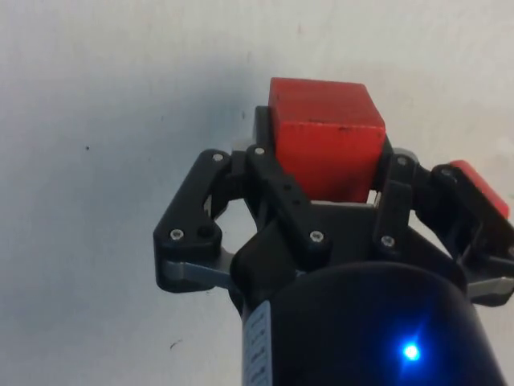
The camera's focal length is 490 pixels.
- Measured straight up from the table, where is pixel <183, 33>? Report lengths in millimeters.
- Its height is 0 millimetres.
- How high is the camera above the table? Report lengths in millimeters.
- The camera is at 324 millimetres.
